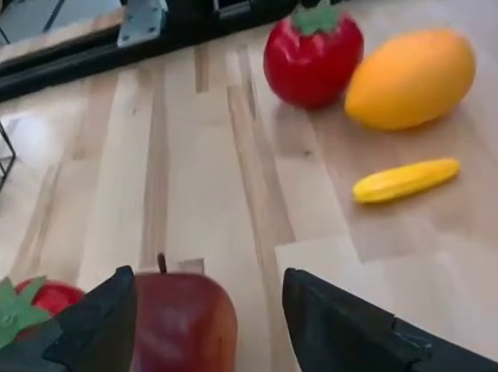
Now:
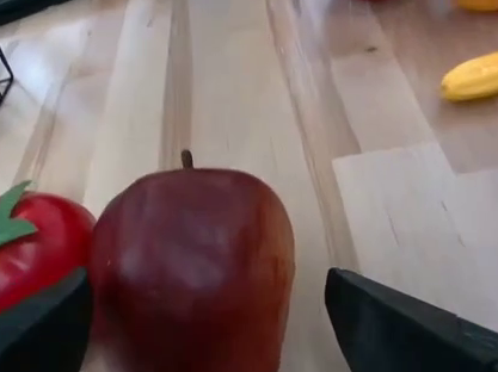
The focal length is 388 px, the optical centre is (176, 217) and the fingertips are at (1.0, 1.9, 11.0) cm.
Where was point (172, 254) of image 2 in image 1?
[150, 340]
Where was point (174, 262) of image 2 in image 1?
[152, 346]
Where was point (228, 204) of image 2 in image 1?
[189, 303]
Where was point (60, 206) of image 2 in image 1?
[67, 296]
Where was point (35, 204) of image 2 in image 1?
[49, 293]
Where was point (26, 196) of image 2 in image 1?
[42, 286]
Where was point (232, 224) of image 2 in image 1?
[191, 318]
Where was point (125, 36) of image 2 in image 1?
[113, 123]
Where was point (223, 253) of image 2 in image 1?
[184, 339]
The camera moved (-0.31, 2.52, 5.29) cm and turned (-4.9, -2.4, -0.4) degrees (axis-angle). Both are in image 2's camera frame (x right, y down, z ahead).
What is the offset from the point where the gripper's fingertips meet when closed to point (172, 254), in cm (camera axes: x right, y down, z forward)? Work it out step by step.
Same point in image 1: (150, 340)
Lens distortion: small
Without the rotation = (150, 340) rotated by (4.9, 2.4, 0.4) degrees = (166, 304)
Disparity in y = 304 - 254 = 50 px
Pixels from centre = 304 - 217 = 87 px
Depth = (focal length · move down - pixels from centre · move ahead) / disparity = (388 · 2.52 - 87 · 5.29) / 50 = (977.76 - 460.23) / 50 = 517.53 / 50 = 10.4 cm
Right of the camera = (x - centre x) · depth / focal length = (172 - 176) · 10.4 / 388 = -0.1 cm
Down from the camera = (y - centre y) · depth / focal length = (254 - 217) · 10.4 / 388 = 1.0 cm
From the fingertips = (right, down, depth) - fingertips = (-0.1, 1.0, 10.4) - (1.0, 1.9, 11.0) = (-1.1, -0.9, -0.6) cm
If I closed now, would that point be between the fingertips? maybe
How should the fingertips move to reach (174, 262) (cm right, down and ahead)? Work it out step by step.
Same point in image 1: (152, 346)
Lens distortion: small
Without the rotation = (152, 346) rotated by (4.9, 2.4, 0.4) degrees = (168, 310)
Disparity in y = 310 - 262 = 48 px
Pixels from centre = 310 - 217 = 93 px
Depth = (focal length · move down - pixels from centre · move ahead) / disparity = (388 · 2.52 - 93 · 5.29) / 48 = (977.76 - 491.97) / 48 = 485.79 / 48 = 10.1 cm
Right of the camera = (x - centre x) · depth / focal length = (174 - 176) · 10.1 / 388 = -0.1 cm
Down from the camera = (y - centre y) · depth / focal length = (262 - 217) · 10.1 / 388 = 1.2 cm
From the fingertips = (right, down, depth) - fingertips = (-0.1, 1.2, 10.1) - (1.0, 1.9, 11.0) = (-1.1, -0.7, -0.9) cm
If I closed now, would that point be between the fingertips? yes
